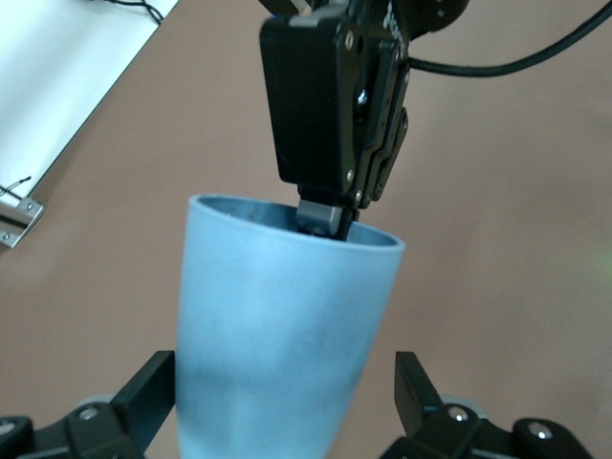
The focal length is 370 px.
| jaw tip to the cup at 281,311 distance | 54 mm. |
